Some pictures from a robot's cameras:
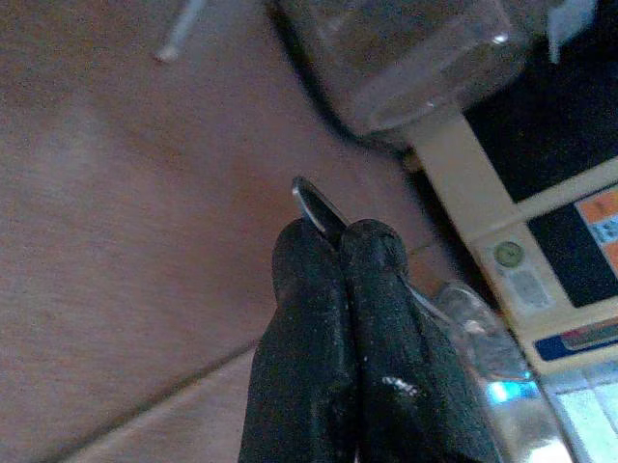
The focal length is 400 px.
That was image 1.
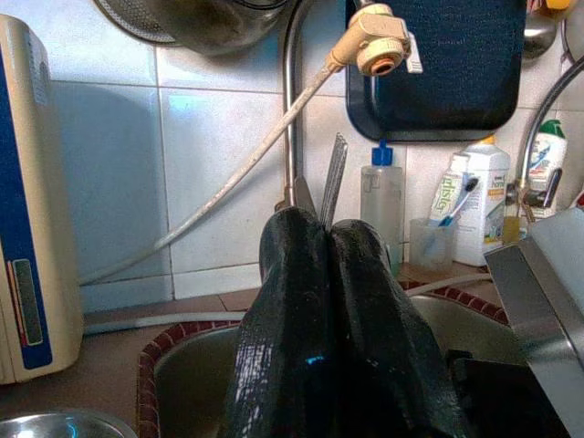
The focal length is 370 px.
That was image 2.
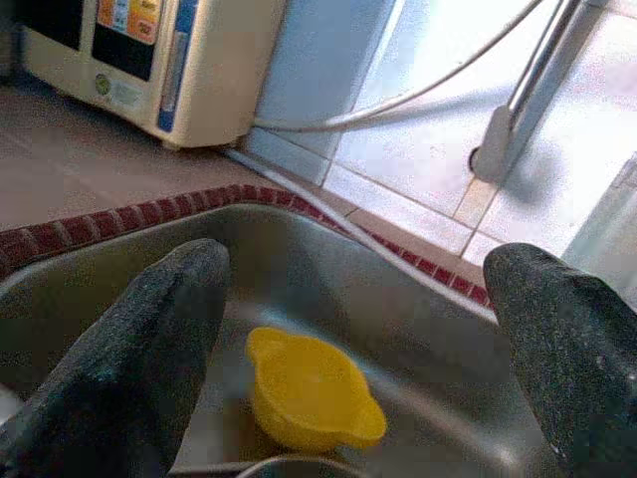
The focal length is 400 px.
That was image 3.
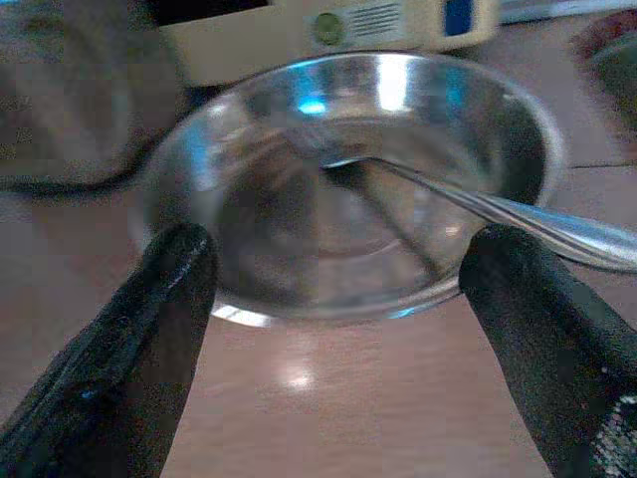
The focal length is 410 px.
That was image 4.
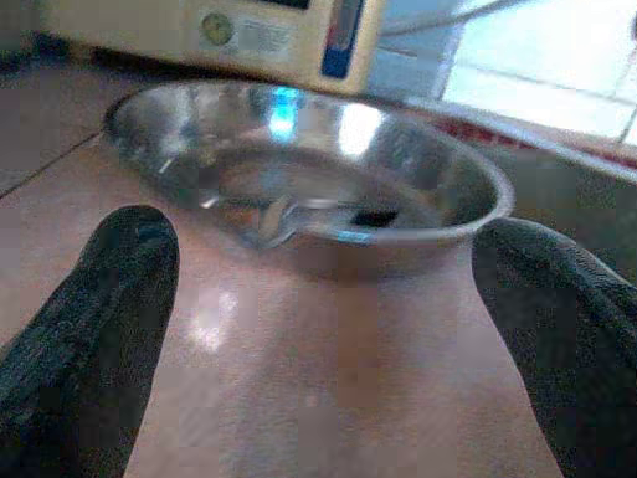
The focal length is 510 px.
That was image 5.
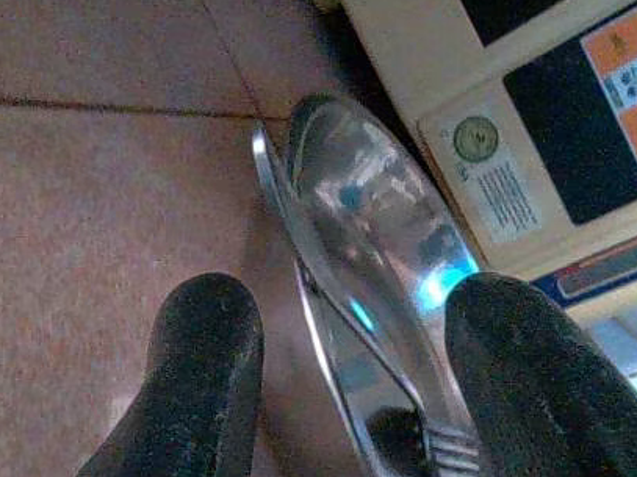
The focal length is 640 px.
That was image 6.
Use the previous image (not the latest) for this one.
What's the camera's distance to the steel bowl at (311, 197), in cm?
Approximately 23.5 centimetres.
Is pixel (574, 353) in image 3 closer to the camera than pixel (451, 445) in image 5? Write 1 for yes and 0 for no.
1
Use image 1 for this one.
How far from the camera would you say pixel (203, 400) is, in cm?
Approximately 9.8 centimetres.
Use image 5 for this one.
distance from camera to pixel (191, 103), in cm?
Approximately 23.4 centimetres.
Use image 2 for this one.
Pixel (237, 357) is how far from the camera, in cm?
Approximately 6.0 centimetres.
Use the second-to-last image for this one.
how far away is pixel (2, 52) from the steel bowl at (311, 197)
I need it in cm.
Approximately 19.4 centimetres.
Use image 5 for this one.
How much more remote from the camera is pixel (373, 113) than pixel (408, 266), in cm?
Approximately 7.4 centimetres.
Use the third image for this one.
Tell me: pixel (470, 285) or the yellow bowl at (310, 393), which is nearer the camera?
The yellow bowl at (310, 393).
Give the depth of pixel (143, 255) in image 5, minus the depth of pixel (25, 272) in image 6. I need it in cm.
-2.3 centimetres.
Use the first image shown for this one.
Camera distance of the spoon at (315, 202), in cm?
Approximately 11.3 centimetres.
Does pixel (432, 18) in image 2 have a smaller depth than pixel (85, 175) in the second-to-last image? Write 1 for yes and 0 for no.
0
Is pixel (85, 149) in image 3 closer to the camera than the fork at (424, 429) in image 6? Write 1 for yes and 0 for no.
0
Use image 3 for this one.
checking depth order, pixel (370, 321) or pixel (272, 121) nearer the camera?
Pixel (370, 321).
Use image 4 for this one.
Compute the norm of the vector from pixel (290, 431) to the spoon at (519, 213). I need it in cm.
Approximately 10.0 centimetres.
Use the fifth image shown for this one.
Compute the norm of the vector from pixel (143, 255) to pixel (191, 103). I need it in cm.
Approximately 16.9 centimetres.
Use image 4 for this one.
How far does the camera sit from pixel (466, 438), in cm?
Approximately 11.1 centimetres.
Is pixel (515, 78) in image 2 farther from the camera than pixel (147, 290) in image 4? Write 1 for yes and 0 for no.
1
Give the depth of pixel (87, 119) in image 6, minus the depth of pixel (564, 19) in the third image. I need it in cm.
-22.6 centimetres.
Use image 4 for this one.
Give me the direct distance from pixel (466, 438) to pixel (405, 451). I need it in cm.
Approximately 1.7 centimetres.
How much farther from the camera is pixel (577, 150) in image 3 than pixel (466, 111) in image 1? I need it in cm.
10.9 centimetres.
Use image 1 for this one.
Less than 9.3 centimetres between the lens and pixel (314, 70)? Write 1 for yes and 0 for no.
0
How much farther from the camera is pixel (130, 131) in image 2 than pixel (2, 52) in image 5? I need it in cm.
17.5 centimetres.
